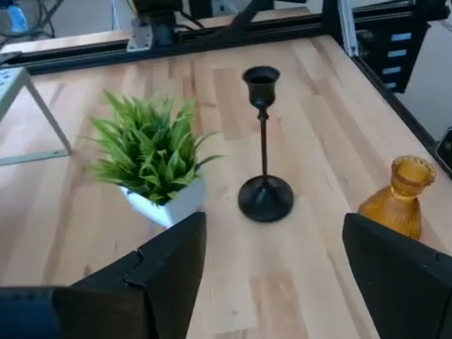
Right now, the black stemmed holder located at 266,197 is 25.2 centimetres from the gripper tips.
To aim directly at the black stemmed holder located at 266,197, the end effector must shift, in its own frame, down.
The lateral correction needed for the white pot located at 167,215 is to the left.
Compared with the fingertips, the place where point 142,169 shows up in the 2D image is higher.
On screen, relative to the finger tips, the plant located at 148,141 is higher.
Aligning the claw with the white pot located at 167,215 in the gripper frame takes 9.4 centimetres to the left and 9.3 centimetres down.
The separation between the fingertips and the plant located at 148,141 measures 19.2 centimetres.
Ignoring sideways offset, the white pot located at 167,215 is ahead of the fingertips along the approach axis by 18.2 centimetres.
